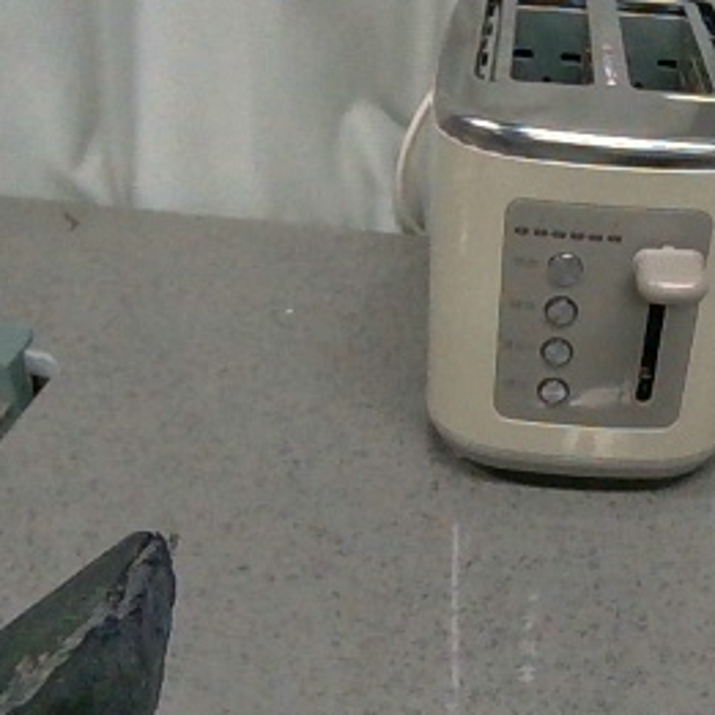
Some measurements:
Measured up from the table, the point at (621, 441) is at 1.5 inches.
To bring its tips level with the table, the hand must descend 10.5 inches.
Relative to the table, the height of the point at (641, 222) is 6.0 inches.
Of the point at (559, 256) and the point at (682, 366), the point at (559, 256) is higher.
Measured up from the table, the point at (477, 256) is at 5.0 inches.
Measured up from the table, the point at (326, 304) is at 0.0 inches.
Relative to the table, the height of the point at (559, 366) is 3.1 inches.
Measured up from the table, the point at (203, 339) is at 0.0 inches.
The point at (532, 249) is 5.3 inches above the table.
